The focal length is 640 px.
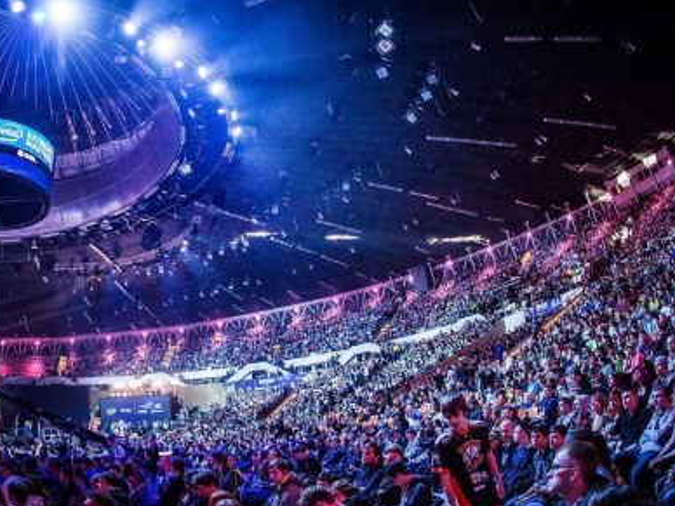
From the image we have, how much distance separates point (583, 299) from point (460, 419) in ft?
67.1

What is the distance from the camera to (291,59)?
59.3ft

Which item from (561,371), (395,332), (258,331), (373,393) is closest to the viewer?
(561,371)

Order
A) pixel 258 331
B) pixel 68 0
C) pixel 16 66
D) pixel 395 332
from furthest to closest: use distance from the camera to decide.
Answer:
1. pixel 258 331
2. pixel 395 332
3. pixel 16 66
4. pixel 68 0

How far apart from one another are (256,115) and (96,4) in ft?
22.4

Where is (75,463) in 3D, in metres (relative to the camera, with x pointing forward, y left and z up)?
(12.35, 5.26, -4.24)

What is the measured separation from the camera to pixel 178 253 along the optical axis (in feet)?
107

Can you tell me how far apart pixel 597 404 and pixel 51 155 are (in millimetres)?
17336

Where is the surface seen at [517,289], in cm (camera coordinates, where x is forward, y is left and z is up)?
(3242, -860, -176)

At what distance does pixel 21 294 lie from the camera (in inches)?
1574

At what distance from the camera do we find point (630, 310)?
19.9 meters

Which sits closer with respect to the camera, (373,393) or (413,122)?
(413,122)

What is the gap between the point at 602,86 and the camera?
21.3 metres

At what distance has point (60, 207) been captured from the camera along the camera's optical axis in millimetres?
26086

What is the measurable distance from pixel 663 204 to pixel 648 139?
8.88 feet

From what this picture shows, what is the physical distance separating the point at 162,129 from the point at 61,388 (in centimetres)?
3349

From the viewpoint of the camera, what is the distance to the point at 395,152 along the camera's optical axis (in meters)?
24.3

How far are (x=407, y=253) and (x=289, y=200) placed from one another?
1262 cm

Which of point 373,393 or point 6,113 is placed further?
point 373,393

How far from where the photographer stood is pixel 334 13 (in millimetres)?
16164

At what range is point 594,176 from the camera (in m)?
30.5

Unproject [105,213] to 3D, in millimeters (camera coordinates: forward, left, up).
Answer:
(25491, 9631, 1658)

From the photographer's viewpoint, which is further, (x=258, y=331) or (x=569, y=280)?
(x=258, y=331)
